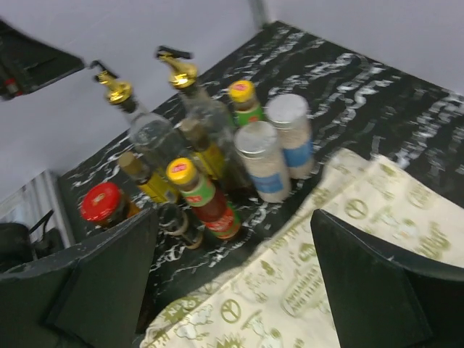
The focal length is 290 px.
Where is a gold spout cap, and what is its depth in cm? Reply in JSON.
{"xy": [184, 72], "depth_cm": 31.3}
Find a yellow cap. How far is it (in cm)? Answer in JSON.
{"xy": [241, 90], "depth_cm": 38.6}
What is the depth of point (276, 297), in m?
0.37
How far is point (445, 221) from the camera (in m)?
0.38
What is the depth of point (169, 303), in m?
0.46
